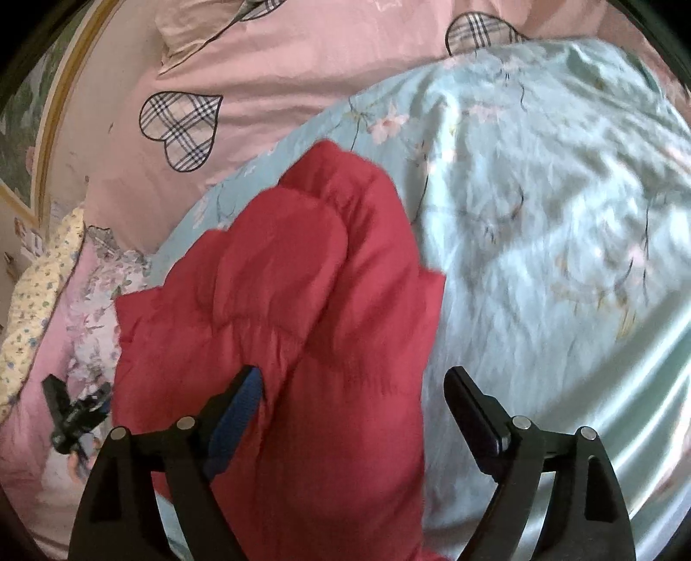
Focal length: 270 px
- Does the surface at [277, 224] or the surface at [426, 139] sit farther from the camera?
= surface at [426, 139]
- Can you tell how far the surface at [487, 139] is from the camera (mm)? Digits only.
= 218
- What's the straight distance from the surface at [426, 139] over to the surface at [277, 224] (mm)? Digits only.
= 218
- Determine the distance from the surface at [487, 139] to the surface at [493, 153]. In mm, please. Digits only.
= 29
